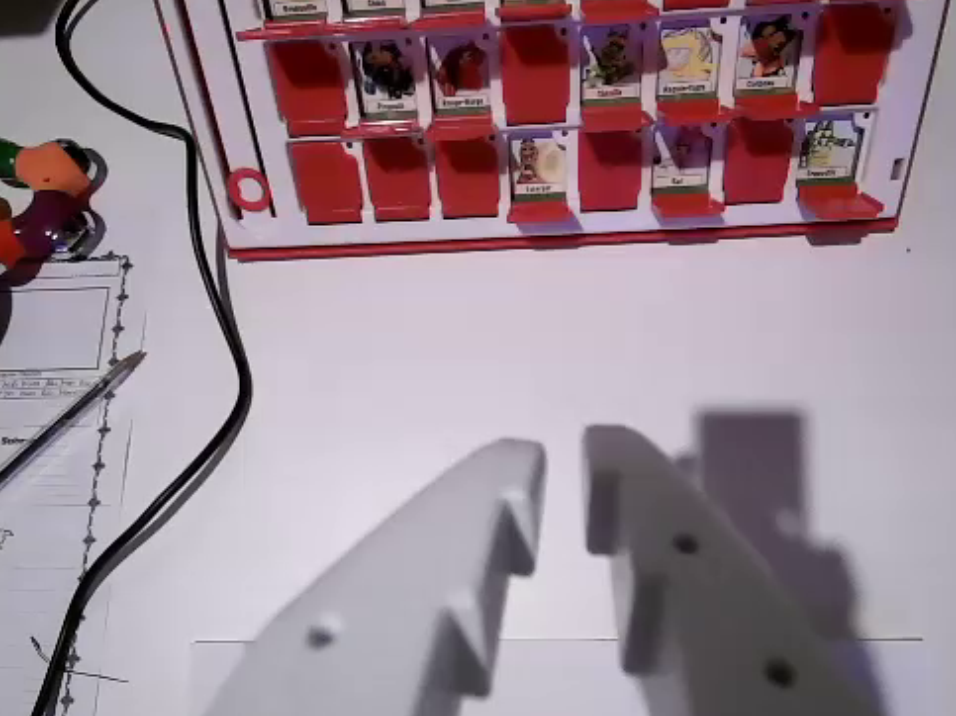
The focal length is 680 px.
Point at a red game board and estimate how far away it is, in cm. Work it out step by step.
Location: (559, 88)
Edge pixels: (185, 89), (927, 89)
Span in pixels = 927 - 185 = 742 px
Actual span ≈ 30.0 cm
Distance from the camera = focal length * actual span / span in pixels = 680 * 30.0 / 742 = 27.5 cm
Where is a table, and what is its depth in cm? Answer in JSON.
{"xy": [856, 376], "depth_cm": 29.8}
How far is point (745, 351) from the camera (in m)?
0.30
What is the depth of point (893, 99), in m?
0.28
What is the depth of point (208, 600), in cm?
29.0
